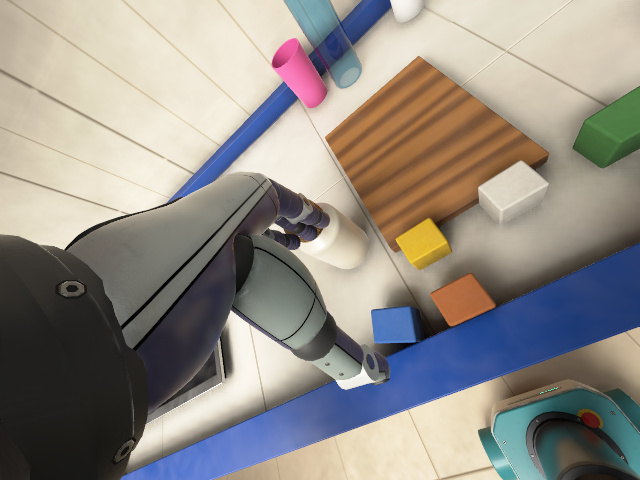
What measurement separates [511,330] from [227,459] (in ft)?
1.403

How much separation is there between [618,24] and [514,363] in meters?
0.424

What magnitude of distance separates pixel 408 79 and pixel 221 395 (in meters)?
0.664

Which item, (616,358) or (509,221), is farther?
(616,358)

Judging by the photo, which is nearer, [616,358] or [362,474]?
[616,358]

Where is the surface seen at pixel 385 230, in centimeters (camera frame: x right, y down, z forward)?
(9.7, -1.4, 36.6)

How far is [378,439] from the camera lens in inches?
43.31

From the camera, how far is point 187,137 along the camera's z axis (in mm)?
634

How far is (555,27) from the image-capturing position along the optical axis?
0.340 metres

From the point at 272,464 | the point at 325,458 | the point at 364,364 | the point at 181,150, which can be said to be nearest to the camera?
the point at 364,364

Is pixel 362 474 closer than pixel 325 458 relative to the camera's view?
Yes

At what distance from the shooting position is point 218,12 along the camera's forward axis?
0.470 m

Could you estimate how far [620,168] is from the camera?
263 millimetres

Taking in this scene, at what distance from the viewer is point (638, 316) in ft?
0.662

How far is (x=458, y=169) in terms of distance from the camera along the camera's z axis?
1.098 ft

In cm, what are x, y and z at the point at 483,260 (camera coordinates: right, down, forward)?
(20.1, 2.5, 30.6)

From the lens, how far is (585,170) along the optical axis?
278 mm

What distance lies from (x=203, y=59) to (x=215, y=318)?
0.641m

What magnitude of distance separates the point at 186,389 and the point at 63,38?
68.2cm

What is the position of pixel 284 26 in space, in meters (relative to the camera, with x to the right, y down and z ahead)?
(-0.074, -0.448, 0.521)

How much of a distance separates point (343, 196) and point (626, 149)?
0.333 m

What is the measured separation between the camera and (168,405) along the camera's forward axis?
20.13 inches

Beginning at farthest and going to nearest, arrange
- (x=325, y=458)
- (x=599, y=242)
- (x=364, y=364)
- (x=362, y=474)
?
(x=325, y=458)
(x=362, y=474)
(x=599, y=242)
(x=364, y=364)
